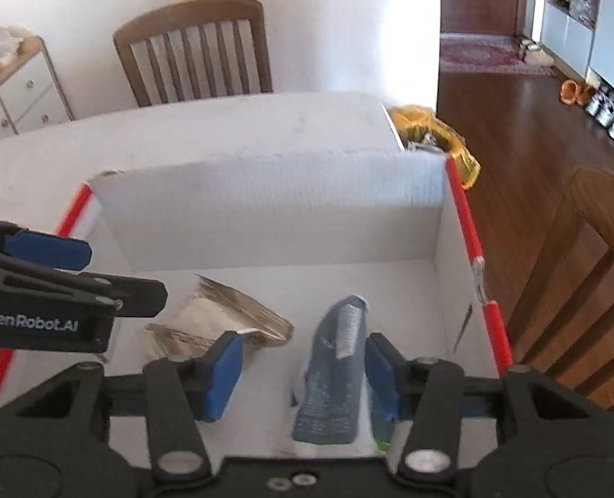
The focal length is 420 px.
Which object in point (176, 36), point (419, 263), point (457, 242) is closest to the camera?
point (457, 242)

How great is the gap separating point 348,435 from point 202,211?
0.660ft

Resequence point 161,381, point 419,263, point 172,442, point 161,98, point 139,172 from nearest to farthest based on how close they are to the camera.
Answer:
point 172,442 < point 161,381 < point 139,172 < point 419,263 < point 161,98

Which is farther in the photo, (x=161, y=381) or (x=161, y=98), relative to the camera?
(x=161, y=98)

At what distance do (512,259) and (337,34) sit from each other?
35.76 inches

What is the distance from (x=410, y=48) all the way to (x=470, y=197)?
60.8 centimetres

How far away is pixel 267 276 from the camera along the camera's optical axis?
0.35 m

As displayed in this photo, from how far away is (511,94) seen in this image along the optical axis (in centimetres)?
200.2

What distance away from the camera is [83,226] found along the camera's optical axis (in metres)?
0.29

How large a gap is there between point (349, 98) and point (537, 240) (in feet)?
3.56

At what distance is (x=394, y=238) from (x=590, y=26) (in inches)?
95.31

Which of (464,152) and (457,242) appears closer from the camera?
(457,242)

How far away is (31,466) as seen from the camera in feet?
0.16

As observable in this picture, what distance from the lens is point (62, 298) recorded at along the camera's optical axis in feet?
0.38

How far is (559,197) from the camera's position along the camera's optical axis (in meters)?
1.44

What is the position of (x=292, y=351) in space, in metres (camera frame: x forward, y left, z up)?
(0.300, 0.010, -0.075)

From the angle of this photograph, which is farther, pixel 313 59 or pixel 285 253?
pixel 313 59

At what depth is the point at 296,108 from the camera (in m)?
0.54

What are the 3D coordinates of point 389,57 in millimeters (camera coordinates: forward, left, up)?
(1192, -256, 597)

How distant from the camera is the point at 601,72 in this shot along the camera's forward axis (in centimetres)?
173.4

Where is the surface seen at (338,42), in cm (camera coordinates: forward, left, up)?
(116.0, -9.5, 62.6)

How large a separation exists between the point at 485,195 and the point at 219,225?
1396mm

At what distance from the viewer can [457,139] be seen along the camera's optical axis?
4.011 feet
